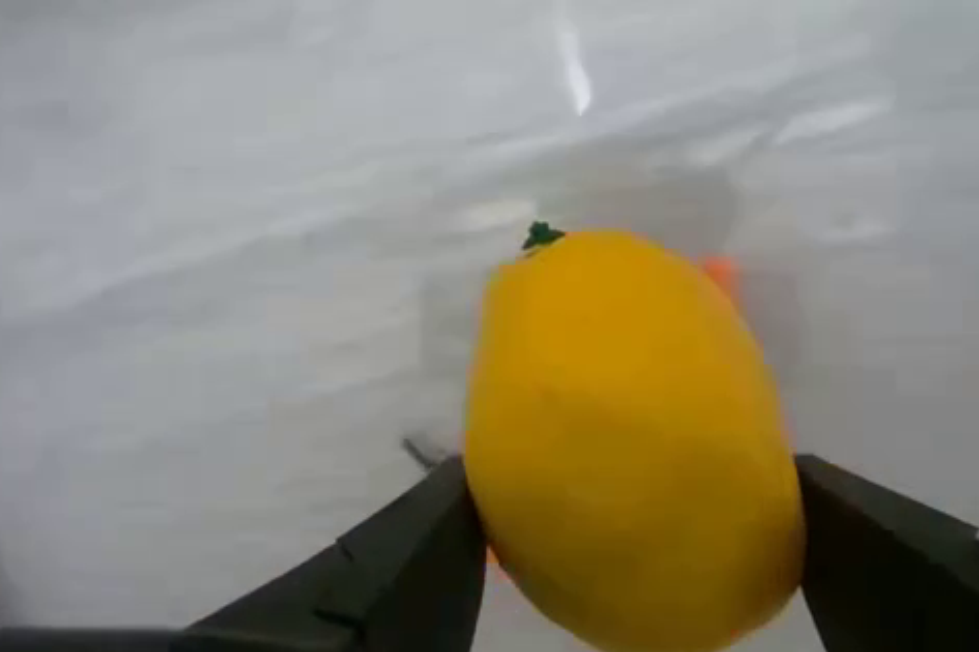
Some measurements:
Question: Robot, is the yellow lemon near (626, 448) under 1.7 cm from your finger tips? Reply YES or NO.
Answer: NO.

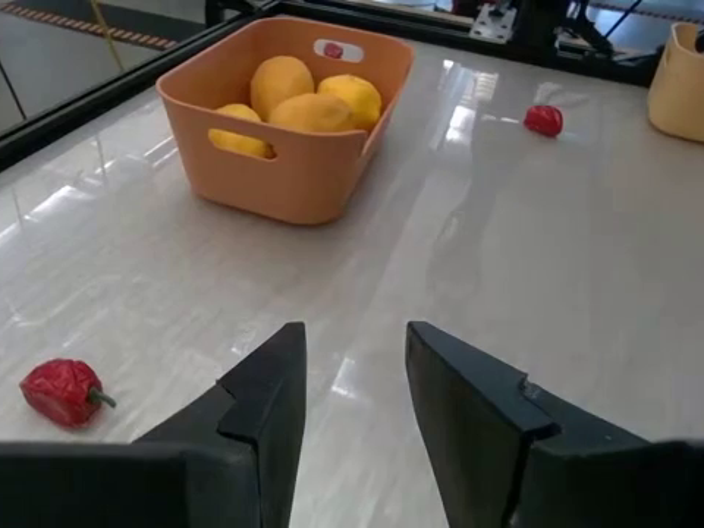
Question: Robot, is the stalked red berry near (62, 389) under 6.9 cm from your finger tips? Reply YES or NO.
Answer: NO.

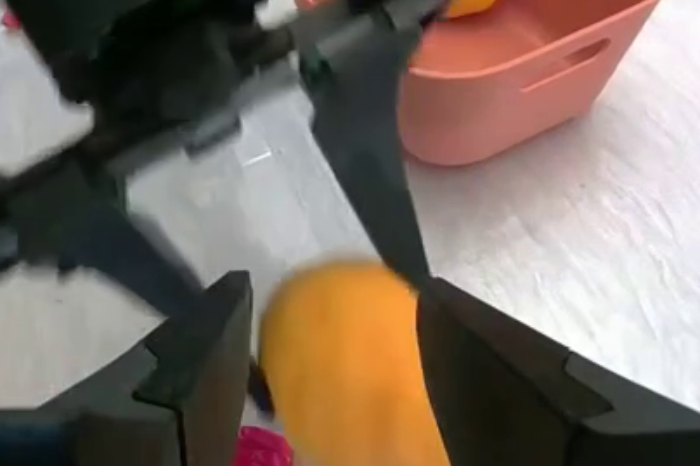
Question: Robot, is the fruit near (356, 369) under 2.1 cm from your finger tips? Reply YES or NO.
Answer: NO.

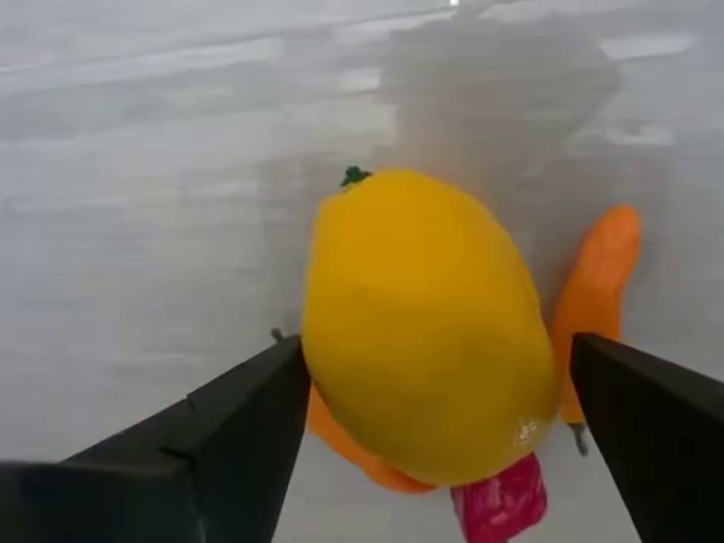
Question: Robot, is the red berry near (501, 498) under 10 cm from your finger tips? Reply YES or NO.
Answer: YES.

